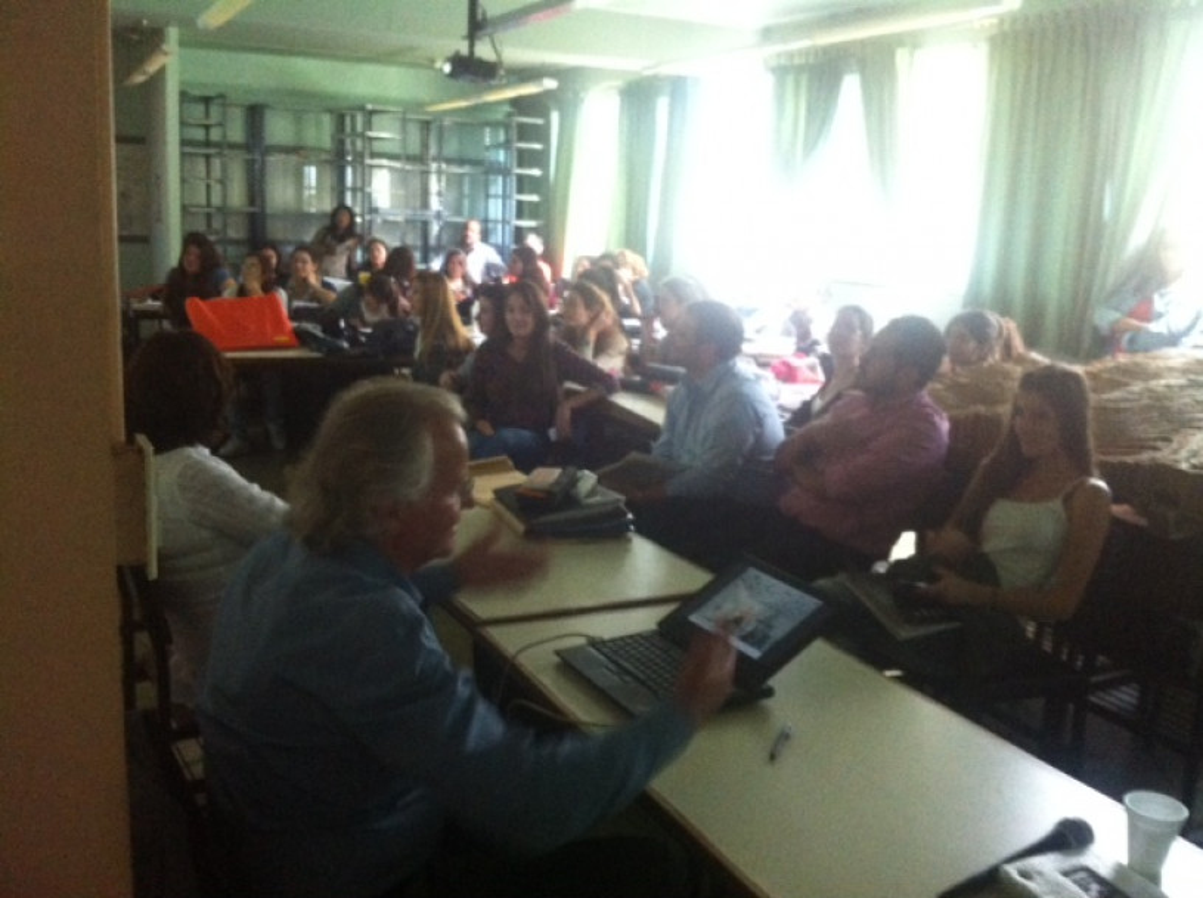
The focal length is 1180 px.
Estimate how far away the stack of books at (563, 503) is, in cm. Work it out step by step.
Edge pixels: (493, 503), (625, 503)
Physical size ≈ 34.7 cm
Apparent size = 625 − 493 = 132 px
Depth = focal length × physical size ÷ apparent size = 1180 × 34.7 ÷ 132 = 310.2 cm
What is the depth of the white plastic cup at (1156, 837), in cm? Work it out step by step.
Edge pixels: (1156, 791), (1156, 884)
Physical size ≈ 11.7 cm
Apparent size = 884 − 791 = 93 px
Depth = focal length × physical size ÷ apparent size = 1180 × 11.7 ÷ 93 = 148.5 cm
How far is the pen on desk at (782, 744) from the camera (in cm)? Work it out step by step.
Edge pixels: (790, 726), (769, 762)
Physical size ≈ 6.7 cm
Apparent size = √((790 − 769)² + (762 − 726)²) = 42 px
Depth = focal length × physical size ÷ apparent size = 1180 × 6.7 ÷ 42 = 188.2 cm
